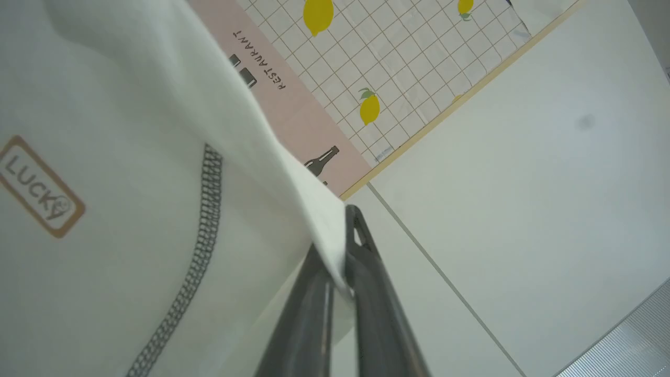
| the surface at (411, 194) distance from lens | 85 cm. |
| estimated 3D distance, the surface at (370, 155) to the surface at (425, 298) | 58 cm. |
| lens-to-surface at (616, 67) distance | 79 cm. |
| distance camera to the surface at (370, 155) | 68 cm. |
| real distance the surface at (399, 31) to the surface at (581, 72) | 66 cm. |
